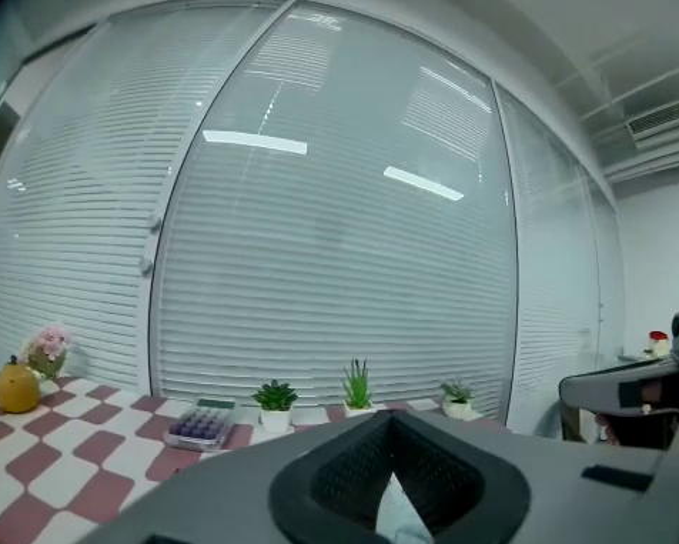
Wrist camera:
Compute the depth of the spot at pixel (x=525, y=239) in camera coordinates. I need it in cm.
64.3 cm
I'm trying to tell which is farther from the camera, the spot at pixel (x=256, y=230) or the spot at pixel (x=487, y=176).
The spot at pixel (x=487, y=176)
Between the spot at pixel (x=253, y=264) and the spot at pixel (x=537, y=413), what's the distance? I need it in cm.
115.4 cm
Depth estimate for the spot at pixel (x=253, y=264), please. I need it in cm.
49.0 cm
